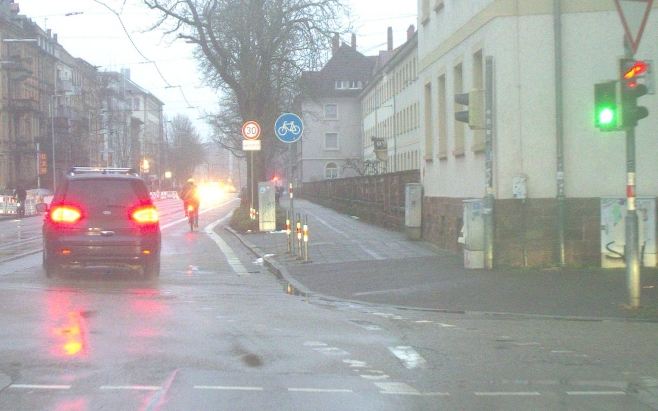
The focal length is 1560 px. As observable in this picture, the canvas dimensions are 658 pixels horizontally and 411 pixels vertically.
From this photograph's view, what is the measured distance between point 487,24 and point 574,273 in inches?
211

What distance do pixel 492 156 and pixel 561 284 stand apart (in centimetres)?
454

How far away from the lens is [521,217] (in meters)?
23.8

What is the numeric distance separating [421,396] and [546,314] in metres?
8.11

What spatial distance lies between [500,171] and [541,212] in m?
0.90

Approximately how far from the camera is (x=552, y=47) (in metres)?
23.7

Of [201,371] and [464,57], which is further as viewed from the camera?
[464,57]

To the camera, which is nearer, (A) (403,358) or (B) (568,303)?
(A) (403,358)

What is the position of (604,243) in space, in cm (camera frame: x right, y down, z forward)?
(414, 57, 2351)

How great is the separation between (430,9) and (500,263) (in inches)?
509

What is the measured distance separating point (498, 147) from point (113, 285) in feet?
21.5

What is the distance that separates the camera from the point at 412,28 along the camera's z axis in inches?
1253

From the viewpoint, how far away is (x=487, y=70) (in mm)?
26636

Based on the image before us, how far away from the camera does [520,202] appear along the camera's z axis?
23.9 metres

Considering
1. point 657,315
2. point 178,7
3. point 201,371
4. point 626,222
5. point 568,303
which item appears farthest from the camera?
point 178,7

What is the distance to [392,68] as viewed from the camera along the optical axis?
31.9m

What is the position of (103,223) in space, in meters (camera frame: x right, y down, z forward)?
(-3.48, 0.28, 23.94)

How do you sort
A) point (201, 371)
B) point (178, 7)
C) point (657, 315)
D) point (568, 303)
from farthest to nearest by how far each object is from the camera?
point (178, 7)
point (568, 303)
point (657, 315)
point (201, 371)

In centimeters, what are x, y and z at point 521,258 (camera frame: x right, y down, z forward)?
(294, 80, 2395)

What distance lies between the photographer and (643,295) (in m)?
18.9

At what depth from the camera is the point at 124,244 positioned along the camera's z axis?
24.2m

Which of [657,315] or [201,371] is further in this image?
[657,315]

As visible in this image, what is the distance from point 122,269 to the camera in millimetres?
24316
